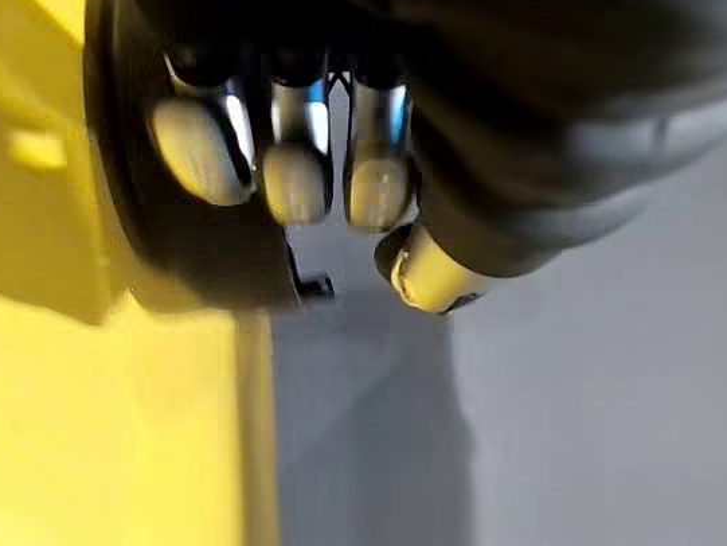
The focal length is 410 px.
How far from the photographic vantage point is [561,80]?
1.81 inches

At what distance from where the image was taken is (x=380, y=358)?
2.117 ft

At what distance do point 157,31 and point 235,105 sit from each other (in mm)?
21

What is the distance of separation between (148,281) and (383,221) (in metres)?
0.136

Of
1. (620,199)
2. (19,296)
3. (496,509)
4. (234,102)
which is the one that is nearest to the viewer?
(620,199)

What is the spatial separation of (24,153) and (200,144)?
101 mm

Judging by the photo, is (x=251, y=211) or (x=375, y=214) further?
(x=251, y=211)

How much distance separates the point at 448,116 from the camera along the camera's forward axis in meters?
0.057

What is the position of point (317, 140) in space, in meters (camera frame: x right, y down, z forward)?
(-0.012, -0.036, 0.111)

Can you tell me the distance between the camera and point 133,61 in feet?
0.494

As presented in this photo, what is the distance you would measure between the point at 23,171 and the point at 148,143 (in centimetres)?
4.2

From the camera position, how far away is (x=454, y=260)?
0.083m

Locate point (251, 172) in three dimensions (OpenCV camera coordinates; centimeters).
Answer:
(-2.7, -2.4, 9.8)

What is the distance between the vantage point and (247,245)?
0.467 ft

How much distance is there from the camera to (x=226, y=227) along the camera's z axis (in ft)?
0.496

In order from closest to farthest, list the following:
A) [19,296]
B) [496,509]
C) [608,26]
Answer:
[608,26], [19,296], [496,509]

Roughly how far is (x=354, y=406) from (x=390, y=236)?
54.4cm

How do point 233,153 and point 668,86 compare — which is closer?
point 668,86

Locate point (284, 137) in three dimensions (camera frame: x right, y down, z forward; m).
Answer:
(-0.020, -0.034, 0.102)

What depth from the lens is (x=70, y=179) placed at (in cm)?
16.0

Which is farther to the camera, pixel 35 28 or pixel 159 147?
pixel 35 28

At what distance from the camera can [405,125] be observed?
0.098 meters
